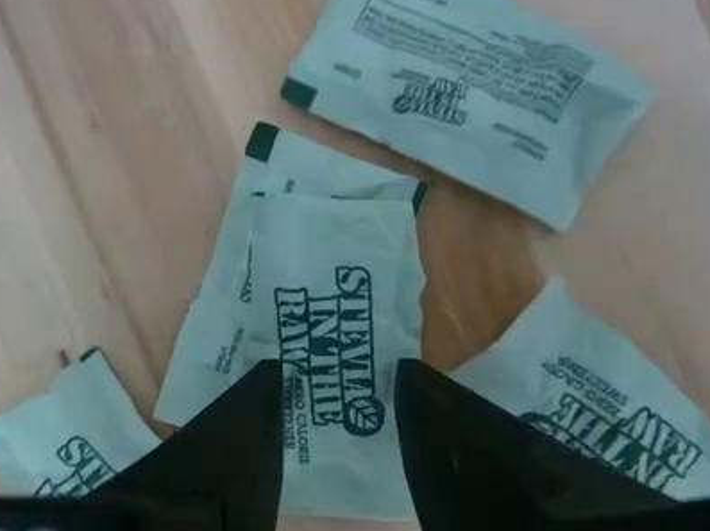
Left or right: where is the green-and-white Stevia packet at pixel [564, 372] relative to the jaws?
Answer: Right.
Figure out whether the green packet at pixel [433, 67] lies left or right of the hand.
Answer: Right.
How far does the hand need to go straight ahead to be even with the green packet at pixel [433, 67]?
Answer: 1.3 centimeters.
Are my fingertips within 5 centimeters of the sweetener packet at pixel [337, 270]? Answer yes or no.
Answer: Yes.
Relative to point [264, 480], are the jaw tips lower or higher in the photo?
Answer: Higher.
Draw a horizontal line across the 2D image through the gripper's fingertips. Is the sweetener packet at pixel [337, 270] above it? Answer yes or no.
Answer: Yes.
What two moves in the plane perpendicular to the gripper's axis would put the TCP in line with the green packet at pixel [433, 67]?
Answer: Right by 1.5 centimeters, up by 5.7 centimeters.
